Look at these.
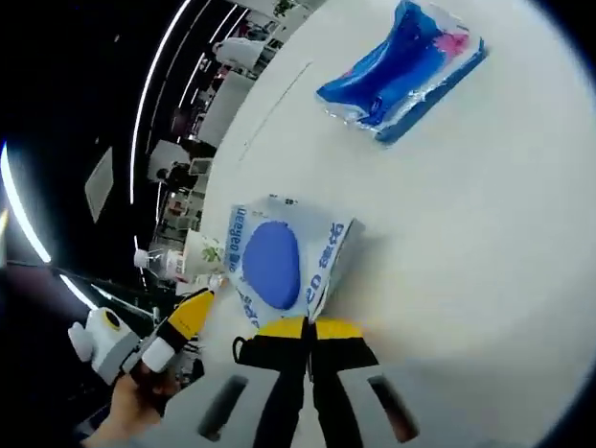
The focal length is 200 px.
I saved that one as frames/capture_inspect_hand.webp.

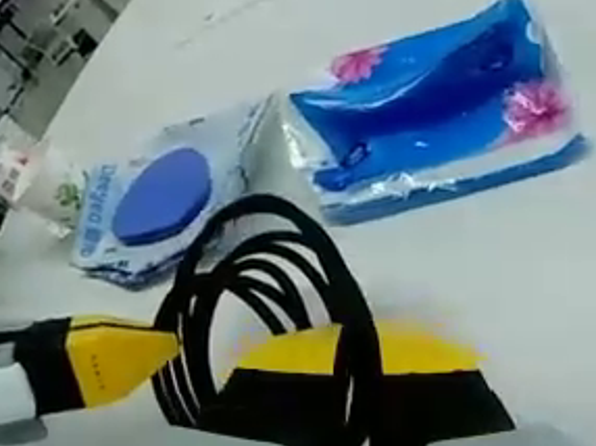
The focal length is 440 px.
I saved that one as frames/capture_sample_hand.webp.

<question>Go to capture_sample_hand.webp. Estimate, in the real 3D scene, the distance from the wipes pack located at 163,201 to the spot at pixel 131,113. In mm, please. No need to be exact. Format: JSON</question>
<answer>{"value_mm": 230}</answer>
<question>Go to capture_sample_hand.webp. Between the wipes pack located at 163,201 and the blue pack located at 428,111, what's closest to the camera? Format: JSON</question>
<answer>{"value": "blue pack"}</answer>
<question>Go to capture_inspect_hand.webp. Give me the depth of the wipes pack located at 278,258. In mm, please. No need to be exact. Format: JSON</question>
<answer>{"value_mm": 161}</answer>
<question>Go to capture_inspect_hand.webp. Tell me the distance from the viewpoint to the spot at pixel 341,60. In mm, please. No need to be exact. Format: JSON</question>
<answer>{"value_mm": 193}</answer>
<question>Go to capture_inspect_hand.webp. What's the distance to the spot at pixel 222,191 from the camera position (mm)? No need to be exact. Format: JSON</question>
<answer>{"value_mm": 531}</answer>
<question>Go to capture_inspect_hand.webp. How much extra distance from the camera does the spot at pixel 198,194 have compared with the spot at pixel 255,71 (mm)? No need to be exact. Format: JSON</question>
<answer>{"value_mm": 1850}</answer>
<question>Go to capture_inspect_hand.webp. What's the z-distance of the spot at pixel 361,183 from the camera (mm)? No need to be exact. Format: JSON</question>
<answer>{"value_mm": 132}</answer>
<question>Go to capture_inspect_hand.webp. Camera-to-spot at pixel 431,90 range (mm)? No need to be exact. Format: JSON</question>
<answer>{"value_mm": 87}</answer>
